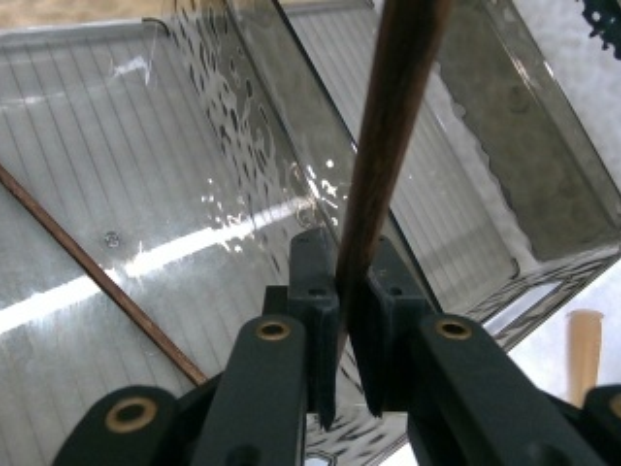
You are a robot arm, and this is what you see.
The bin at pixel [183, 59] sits 254 mm from the camera.
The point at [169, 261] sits 217 mm from the camera.
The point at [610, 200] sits 272 mm from the camera.
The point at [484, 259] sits 308 mm from the camera.
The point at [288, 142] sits 183 mm from the camera.
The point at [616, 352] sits 337 mm from the camera.
